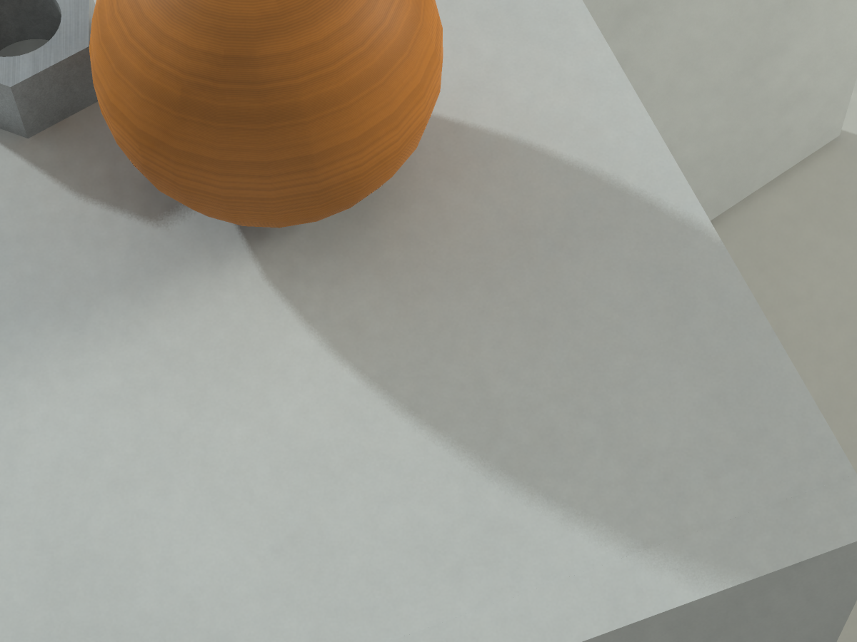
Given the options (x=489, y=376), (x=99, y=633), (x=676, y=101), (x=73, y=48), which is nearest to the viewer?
(x=99, y=633)

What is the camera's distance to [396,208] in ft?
1.381

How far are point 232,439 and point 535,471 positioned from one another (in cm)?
6.9

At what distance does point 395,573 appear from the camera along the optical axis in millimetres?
368

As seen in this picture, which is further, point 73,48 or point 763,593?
point 73,48

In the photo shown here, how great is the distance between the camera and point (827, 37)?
86.8cm

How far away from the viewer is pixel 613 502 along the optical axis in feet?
1.234

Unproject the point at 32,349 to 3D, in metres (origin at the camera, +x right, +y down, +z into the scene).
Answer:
(-0.093, 0.007, 0.400)

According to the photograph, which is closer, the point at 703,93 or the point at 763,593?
the point at 763,593

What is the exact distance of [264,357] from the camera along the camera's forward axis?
39.8cm

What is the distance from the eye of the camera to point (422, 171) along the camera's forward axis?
1.402 feet

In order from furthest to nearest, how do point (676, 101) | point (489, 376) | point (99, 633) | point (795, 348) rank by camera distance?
point (795, 348) > point (676, 101) > point (489, 376) > point (99, 633)

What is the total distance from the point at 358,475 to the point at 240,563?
33mm

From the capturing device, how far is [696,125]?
844 mm

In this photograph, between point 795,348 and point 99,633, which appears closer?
point 99,633

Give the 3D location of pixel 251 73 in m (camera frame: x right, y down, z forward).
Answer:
(-0.038, -0.052, 0.360)

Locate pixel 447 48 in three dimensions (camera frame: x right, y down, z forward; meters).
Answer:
(0.005, -0.072, 0.449)

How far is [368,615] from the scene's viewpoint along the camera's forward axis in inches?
14.28

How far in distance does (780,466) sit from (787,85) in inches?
20.93

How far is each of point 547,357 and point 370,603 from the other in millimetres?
74

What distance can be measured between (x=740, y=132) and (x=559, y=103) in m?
0.463

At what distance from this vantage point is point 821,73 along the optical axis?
2.933 feet

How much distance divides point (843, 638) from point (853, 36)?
0.312 m
